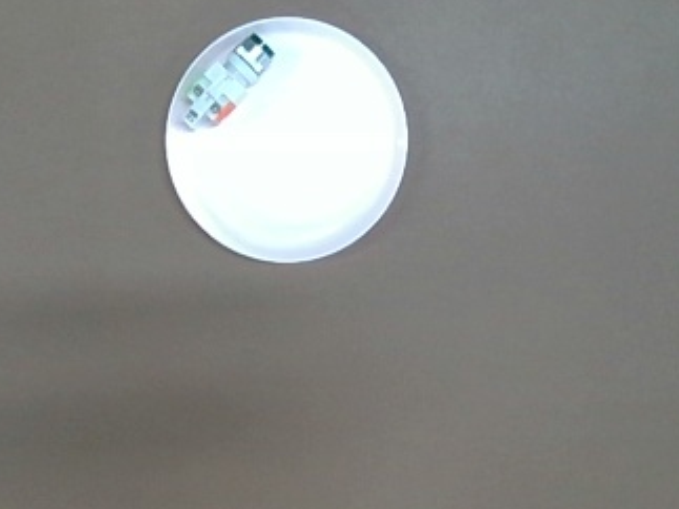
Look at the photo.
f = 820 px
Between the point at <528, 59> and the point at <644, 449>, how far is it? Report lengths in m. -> 0.329 metres.
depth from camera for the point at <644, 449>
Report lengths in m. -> 0.683 metres.
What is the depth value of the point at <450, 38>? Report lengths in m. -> 0.639 metres.
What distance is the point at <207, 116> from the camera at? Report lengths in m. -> 0.608 metres.
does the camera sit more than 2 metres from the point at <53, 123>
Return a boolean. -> False
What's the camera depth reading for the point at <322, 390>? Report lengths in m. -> 0.663 metres.
